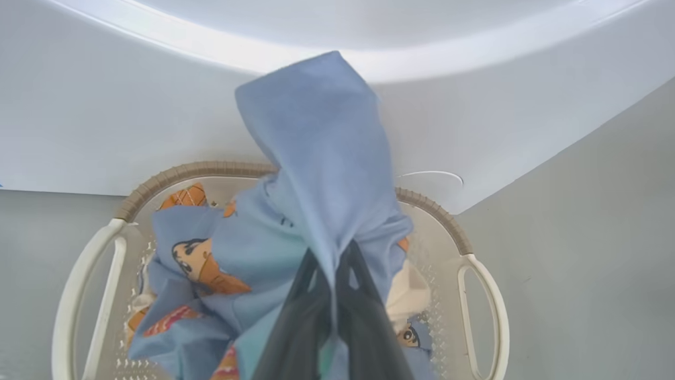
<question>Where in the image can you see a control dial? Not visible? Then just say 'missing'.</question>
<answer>missing</answer>
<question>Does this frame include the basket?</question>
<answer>yes</answer>
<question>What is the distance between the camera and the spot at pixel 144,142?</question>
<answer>0.25 meters</answer>
